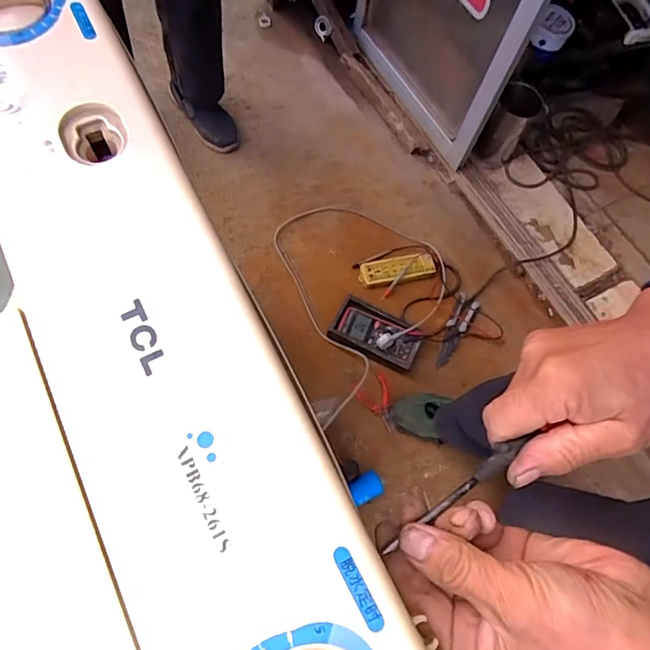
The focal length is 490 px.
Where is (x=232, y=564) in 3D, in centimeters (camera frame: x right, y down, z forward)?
(-3.9, 10.0, 20.5)

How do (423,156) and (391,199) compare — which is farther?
(423,156)

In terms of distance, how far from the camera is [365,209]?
4.872ft

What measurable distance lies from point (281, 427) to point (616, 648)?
0.176 metres

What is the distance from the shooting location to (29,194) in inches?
10.10

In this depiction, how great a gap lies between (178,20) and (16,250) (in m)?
1.241

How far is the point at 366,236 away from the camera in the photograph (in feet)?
4.686

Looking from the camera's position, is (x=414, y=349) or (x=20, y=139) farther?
(x=414, y=349)

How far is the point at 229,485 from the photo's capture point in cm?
21.6

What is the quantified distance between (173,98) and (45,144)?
1.724 m

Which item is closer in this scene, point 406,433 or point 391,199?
point 406,433

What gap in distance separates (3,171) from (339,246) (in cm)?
117.1

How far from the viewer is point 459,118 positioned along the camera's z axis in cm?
158.4

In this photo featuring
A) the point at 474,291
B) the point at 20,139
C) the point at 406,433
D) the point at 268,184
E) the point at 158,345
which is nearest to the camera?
the point at 158,345

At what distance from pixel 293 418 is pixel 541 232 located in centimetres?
155.9

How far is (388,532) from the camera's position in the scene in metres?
0.269

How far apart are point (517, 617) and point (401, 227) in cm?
127.9

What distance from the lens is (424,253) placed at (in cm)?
134.0

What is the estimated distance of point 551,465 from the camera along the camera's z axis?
0.269 m

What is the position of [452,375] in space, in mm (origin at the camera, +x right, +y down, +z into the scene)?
(317, 124, 1218)

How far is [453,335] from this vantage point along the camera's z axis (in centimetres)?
125.7

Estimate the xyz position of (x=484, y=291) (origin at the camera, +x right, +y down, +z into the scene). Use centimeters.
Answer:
(43.9, -9.2, 135.0)

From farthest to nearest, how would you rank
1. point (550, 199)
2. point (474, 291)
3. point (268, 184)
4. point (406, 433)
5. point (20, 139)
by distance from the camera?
1. point (550, 199)
2. point (268, 184)
3. point (474, 291)
4. point (406, 433)
5. point (20, 139)
